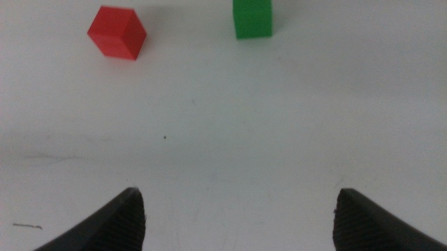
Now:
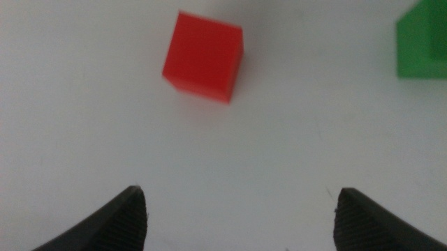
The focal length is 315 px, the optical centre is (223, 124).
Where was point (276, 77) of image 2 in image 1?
[165, 45]
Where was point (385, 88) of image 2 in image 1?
[229, 46]
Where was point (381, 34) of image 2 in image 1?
[227, 20]
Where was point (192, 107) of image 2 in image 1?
[113, 63]
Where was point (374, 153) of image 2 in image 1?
[222, 80]
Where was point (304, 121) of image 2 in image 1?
[180, 67]
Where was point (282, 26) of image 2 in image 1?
[170, 20]
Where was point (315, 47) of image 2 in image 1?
[189, 29]
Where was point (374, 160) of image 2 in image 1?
[222, 84]
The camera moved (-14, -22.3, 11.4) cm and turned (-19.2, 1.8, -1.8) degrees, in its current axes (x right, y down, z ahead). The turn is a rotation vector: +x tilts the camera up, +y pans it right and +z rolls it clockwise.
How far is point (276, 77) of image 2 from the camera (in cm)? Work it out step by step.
Match in image 1: (165, 45)
Lens distortion: small
Corrected for the turn = (165, 45) rotated by (19.2, -1.8, 1.8) degrees = (149, -86)
Shift in y = -86 − 77 = -163 px
Pixels from centre = -86 − 124 = -210 px
Depth = (focal length × move down − pixels from centre × move ahead) ÷ shift = (315 × (-22.3) − (-210) × 11.4) ÷ (-163) = (-7024.5 − (-2394)) ÷ (-163) = -4630.5 ÷ (-163) = 28.4 cm
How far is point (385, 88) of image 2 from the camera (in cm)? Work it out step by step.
Match in image 1: (229, 46)
Lens distortion: small
Corrected for the turn = (229, 46) rotated by (19.2, -1.8, 1.8) degrees = (224, -81)
Shift in y = -81 − 88 = -169 px
Pixels from centre = -81 − 124 = -205 px
Depth = (focal length × move down − pixels from centre × move ahead) ÷ shift = (315 × (-22.3) − (-205) × 11.4) ÷ (-169) = (-7024.5 − (-2337)) ÷ (-169) = -4687.5 ÷ (-169) = 27.7 cm
